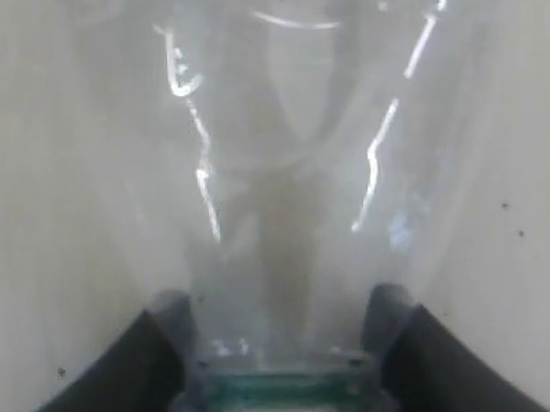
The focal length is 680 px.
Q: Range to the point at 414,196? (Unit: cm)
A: 13.2cm
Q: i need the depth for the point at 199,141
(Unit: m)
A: 0.134m
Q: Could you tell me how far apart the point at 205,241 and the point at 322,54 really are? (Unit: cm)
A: 4.3cm
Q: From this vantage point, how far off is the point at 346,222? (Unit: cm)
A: 13.2cm
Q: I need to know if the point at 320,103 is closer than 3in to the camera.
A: no
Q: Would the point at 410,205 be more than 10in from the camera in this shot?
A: no
